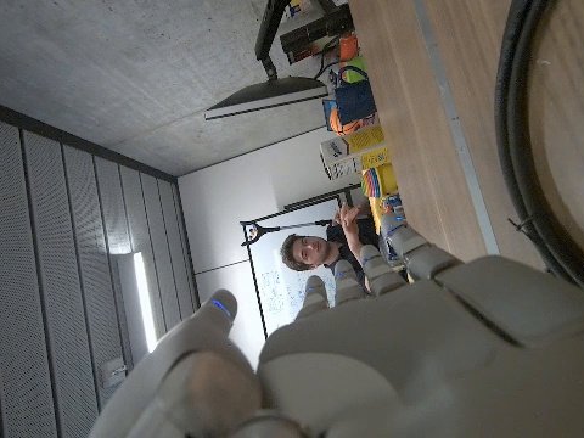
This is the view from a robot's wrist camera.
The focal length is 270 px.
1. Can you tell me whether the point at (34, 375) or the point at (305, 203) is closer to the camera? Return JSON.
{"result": "point at (34, 375)"}
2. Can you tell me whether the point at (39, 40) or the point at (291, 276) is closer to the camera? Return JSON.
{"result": "point at (39, 40)"}
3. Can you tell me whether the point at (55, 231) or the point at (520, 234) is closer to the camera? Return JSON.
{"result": "point at (520, 234)"}
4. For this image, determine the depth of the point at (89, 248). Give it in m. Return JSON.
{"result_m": 1.58}
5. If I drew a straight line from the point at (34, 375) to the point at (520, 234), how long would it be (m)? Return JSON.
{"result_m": 1.74}
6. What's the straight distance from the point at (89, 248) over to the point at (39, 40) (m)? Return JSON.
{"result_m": 0.97}
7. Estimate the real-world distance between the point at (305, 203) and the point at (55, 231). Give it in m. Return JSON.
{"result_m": 1.53}
